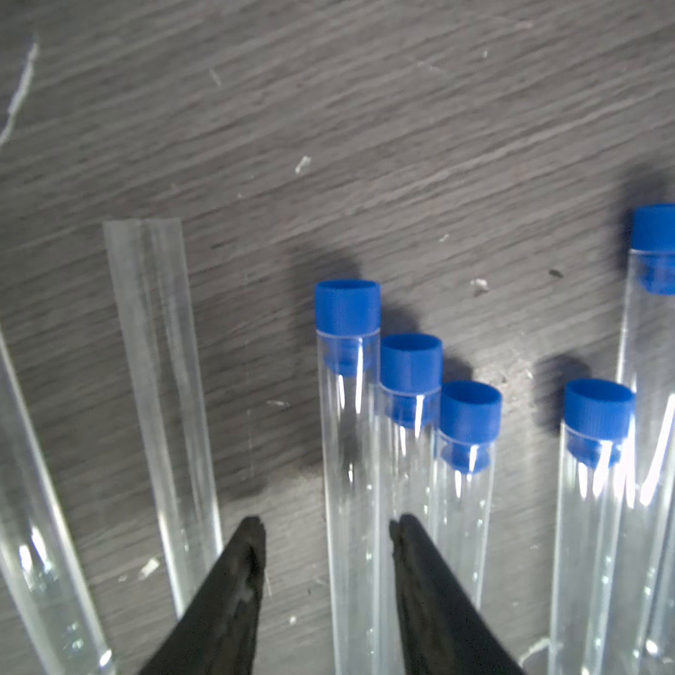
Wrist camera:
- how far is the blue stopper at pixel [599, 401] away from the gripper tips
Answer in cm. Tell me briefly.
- Around 8.0 cm to the blue stopper at pixel [599, 401].
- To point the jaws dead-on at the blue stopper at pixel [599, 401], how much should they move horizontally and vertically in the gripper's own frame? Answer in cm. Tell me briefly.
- Go 7.2 cm to the right and 2.8 cm up.
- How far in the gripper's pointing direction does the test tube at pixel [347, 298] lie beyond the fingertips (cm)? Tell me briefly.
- I'd say 1.4 cm.
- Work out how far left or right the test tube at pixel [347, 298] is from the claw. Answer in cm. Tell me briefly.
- 0.7 cm to the right, more or less.
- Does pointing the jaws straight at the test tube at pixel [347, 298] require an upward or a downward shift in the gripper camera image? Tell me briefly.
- Up, in the image.
